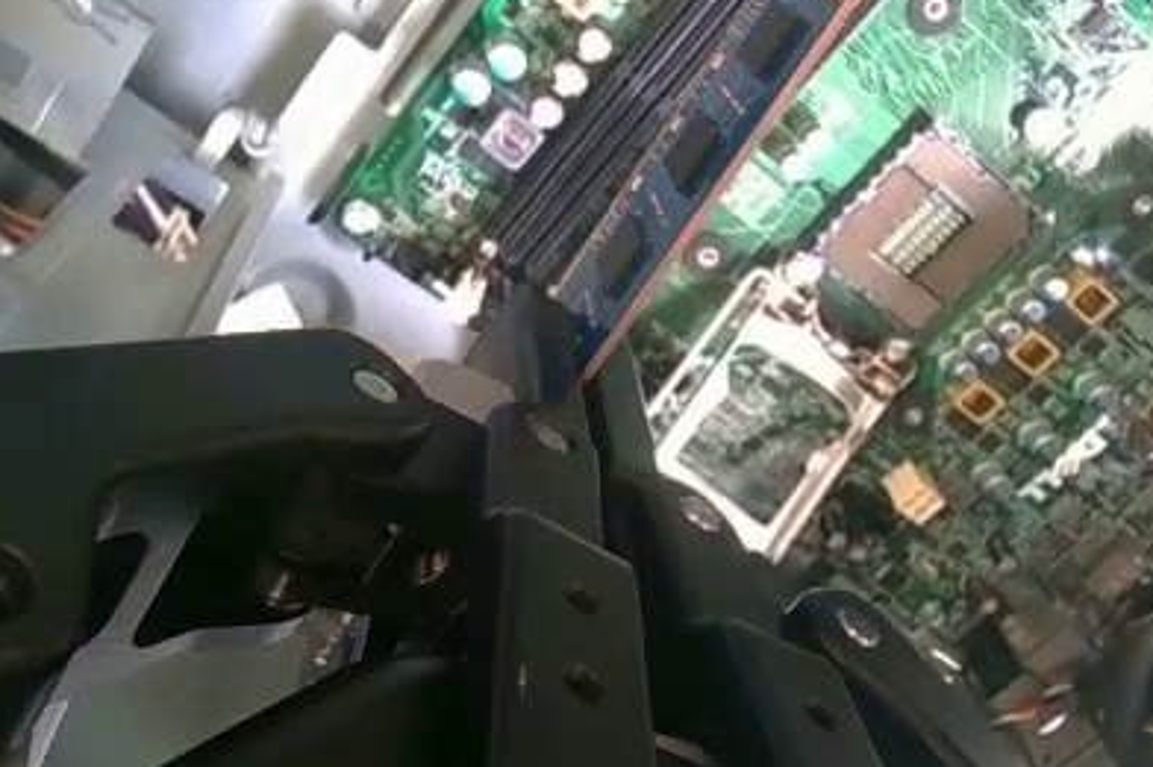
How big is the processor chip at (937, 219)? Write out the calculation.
Real size: about 4.1 cm
Opposite edges: (861, 296), (986, 172)
Size in the image = sqrt((986 - 861)^2 + (296 - 172)^2) = 176 px
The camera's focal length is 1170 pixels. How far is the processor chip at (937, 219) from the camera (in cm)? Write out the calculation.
Depth = focal length * real size / size in the image = 1170 * 4.1 / 176 = 27.3 cm
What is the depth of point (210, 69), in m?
0.276
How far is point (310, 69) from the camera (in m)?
0.277
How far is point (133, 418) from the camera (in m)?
0.089
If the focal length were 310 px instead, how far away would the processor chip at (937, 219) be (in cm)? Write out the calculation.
Depth = focal length * real size / size in the image = 310 * 4.1 / 176 = 7.2 cm
